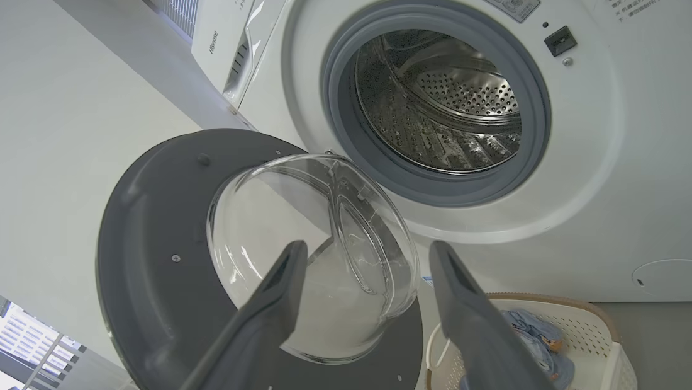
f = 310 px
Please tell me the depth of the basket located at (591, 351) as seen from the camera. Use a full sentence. The image puts the basket located at (591, 351) at a depth of 43.8cm.
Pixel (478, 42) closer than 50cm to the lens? yes
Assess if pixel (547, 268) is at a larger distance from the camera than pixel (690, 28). yes
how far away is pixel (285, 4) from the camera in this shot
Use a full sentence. The depth of pixel (285, 4) is 37.2cm.
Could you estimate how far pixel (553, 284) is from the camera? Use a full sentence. Seen from the camera, pixel (553, 284) lies at a depth of 50.2cm.
